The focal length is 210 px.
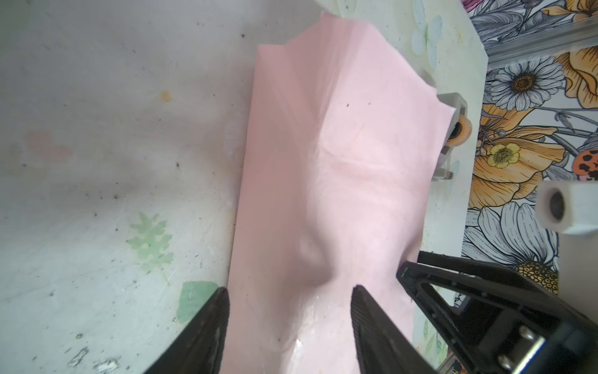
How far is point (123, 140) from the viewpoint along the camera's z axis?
11.8 cm

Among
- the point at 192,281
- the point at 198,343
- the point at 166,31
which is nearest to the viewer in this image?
the point at 198,343

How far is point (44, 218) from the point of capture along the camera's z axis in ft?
0.34

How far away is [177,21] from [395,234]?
18.6 centimetres

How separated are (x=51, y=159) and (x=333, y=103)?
13.7cm

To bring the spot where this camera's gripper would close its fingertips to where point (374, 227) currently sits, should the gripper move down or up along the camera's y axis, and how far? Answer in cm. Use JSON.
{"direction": "up", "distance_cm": 2.5}

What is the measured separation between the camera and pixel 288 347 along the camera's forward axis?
106 millimetres

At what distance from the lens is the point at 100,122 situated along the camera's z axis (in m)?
0.11

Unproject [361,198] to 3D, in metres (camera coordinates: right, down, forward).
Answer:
(0.037, 0.009, 0.112)

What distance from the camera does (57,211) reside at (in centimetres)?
10.5

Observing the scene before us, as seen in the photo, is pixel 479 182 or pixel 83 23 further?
pixel 479 182

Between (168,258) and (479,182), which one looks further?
(479,182)

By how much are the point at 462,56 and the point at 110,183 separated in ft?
1.89

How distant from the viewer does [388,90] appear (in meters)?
0.11

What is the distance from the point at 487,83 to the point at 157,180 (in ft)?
2.63

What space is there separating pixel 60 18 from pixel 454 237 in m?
0.64

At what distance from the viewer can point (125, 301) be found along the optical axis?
0.408 feet

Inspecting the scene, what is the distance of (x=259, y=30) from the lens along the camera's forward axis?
15.9cm

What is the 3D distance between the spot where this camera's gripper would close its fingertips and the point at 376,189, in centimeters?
7.0

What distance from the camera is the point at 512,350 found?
0.12 m

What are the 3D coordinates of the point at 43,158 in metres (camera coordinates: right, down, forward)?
(-0.119, -0.010, 0.101)

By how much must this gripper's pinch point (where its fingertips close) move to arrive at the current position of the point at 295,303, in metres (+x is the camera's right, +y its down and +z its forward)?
(0.003, 0.007, 0.011)

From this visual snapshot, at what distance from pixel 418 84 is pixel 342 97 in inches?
2.67

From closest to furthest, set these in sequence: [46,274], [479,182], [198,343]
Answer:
[198,343], [46,274], [479,182]

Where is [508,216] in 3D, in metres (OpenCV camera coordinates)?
(0.535, 0.085, 0.518)

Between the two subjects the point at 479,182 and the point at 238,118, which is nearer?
the point at 238,118

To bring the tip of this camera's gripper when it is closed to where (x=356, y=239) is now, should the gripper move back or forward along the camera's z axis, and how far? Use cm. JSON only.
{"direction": "forward", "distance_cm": 2.3}
